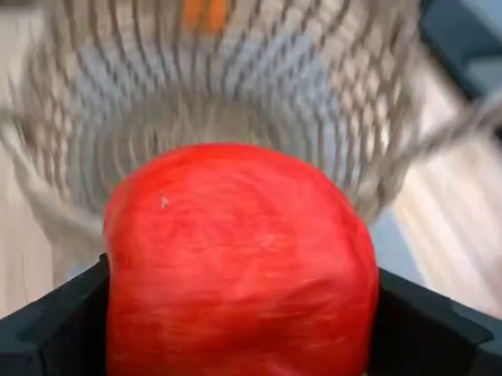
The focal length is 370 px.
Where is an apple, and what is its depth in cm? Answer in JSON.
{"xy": [240, 277], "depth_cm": 7.0}
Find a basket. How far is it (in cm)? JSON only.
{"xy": [215, 102], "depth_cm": 47.4}
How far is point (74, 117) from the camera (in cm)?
40.1
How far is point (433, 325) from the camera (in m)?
0.067
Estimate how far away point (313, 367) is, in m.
0.071
